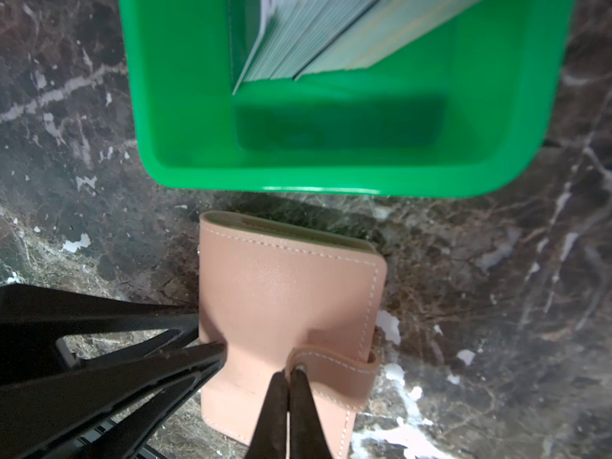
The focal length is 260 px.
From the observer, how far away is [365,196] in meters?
0.098

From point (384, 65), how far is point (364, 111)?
14 millimetres

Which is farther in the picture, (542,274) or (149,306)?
(149,306)

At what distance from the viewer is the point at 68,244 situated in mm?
161

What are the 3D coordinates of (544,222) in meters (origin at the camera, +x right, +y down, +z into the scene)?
(0.072, -0.002, 0.085)

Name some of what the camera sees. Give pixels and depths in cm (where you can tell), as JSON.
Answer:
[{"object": "green tray", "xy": [318, 179]}, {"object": "cards", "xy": [318, 39], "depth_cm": 6.6}, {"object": "strap", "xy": [335, 373], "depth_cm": 9.3}]

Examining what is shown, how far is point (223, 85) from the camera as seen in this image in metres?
0.096

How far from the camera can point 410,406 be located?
0.110 metres

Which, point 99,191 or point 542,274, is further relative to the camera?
point 99,191

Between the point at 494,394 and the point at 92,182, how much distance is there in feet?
0.708

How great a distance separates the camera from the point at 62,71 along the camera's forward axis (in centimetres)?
13.1

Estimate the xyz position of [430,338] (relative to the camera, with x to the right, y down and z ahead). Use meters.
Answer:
(0.047, 0.040, 0.102)

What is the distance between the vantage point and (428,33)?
0.083 meters

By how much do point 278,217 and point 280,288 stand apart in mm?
29

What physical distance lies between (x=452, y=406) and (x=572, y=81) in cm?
10.8

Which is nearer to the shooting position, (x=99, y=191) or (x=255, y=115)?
(x=255, y=115)

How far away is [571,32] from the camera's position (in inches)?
2.96

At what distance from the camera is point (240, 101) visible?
102mm
